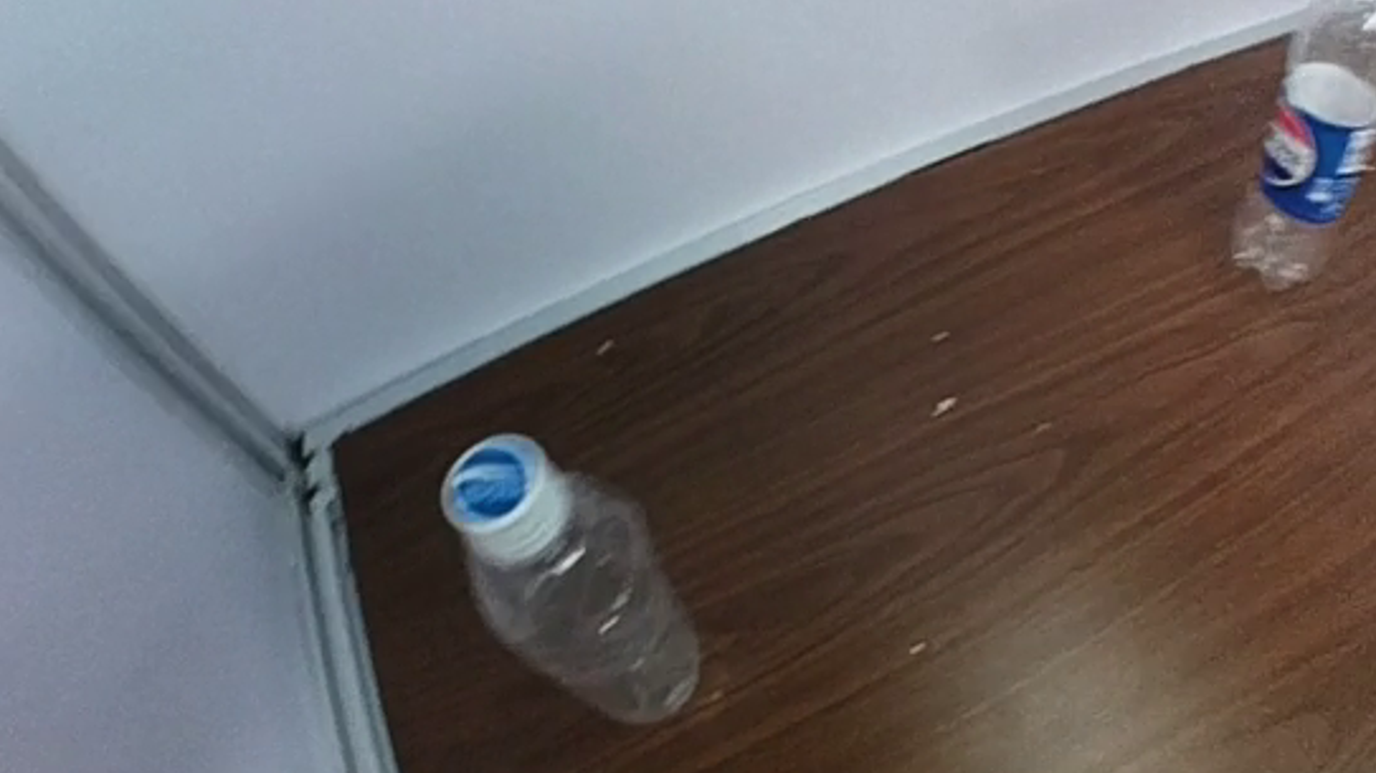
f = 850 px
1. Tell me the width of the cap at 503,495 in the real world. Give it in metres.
0.033 m
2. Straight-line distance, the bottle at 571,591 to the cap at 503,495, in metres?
0.048 m
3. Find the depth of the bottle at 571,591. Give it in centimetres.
26.8 cm
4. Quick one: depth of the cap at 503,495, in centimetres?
23.6 cm
